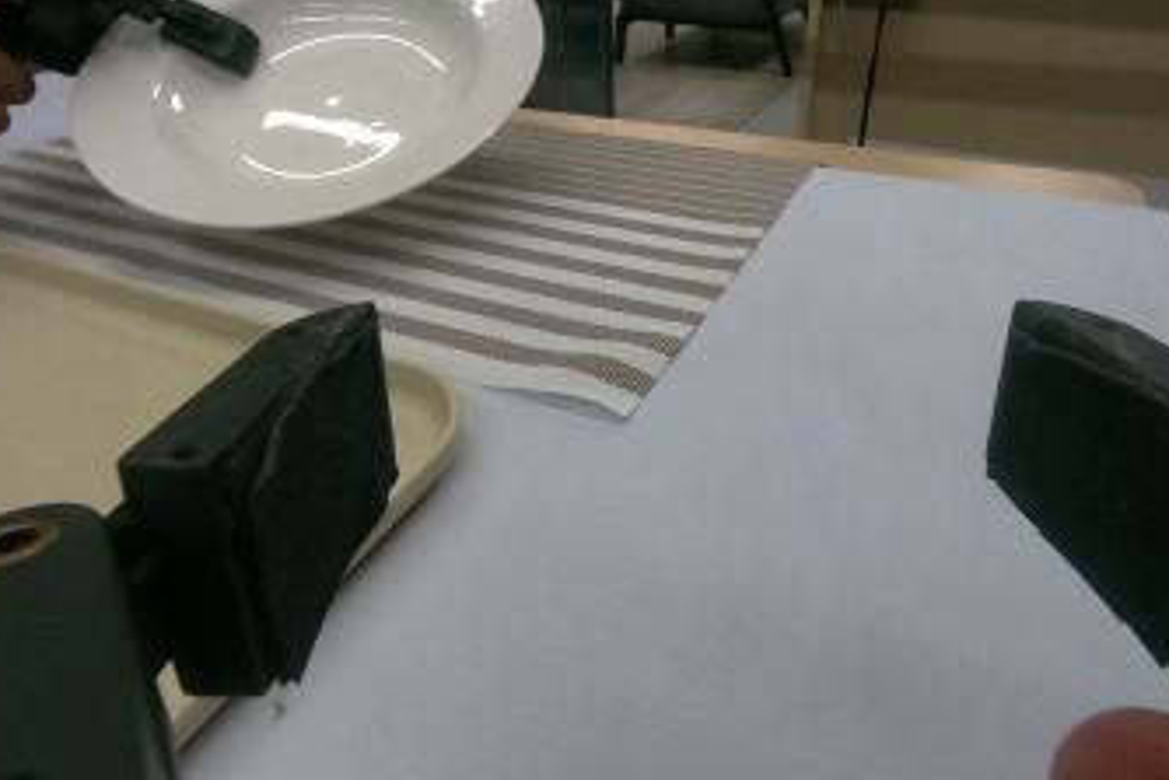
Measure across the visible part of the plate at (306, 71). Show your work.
Real span ≈ 21.3 cm
Edges: (78, 85), (530, 85)
Apparent span = 530 - 78 = 452 px
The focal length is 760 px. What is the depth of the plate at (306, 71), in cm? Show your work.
Depth = focal length * real span / apparent span = 760 * 21.3 / 452 = 35.8 cm
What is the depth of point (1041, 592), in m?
0.180
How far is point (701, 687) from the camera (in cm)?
16.3
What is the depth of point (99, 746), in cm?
4.5
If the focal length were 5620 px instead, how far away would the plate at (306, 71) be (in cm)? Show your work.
Depth = focal length * real span / apparent span = 5620 * 21.3 / 452 = 264.8 cm
